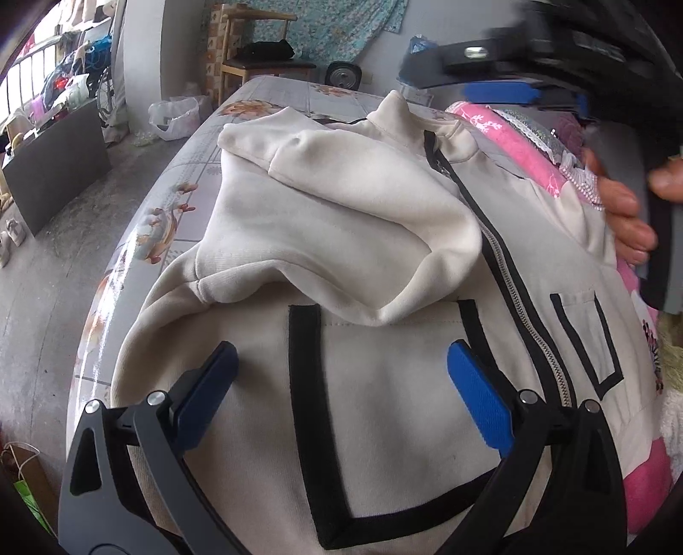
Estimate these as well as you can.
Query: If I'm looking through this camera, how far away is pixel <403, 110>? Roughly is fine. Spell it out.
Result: Two hundred eighty-eight millimetres
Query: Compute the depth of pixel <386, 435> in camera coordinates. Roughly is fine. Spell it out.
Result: One hundred three millimetres
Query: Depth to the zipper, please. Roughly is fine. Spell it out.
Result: One hundred ninety-nine millimetres
